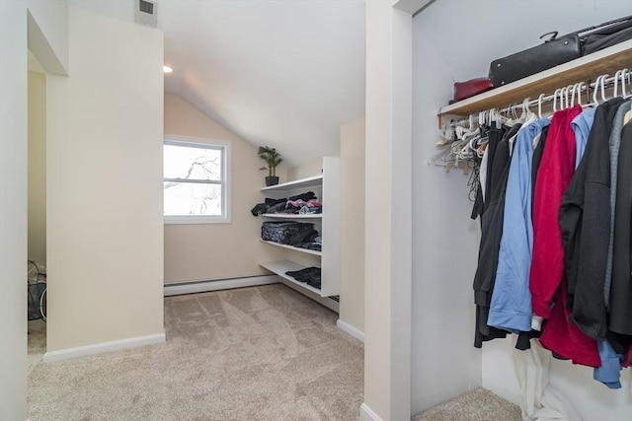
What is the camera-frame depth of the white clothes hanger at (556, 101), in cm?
112.5
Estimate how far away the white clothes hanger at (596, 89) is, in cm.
100.4
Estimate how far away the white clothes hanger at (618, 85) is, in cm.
97.3
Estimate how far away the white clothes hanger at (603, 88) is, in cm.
99.7
